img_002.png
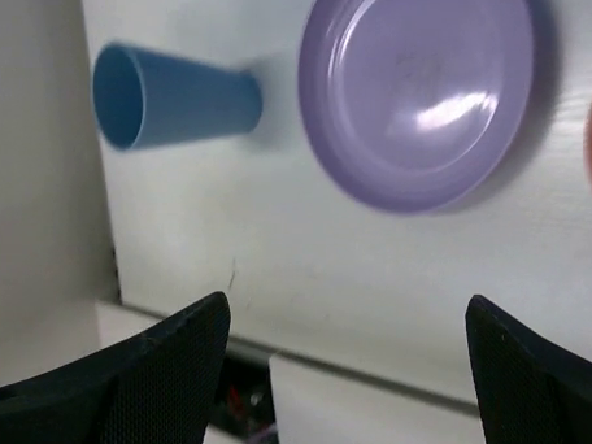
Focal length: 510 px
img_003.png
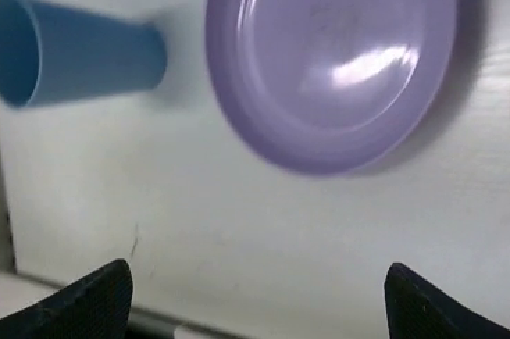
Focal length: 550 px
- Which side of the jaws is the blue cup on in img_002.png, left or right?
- Left.
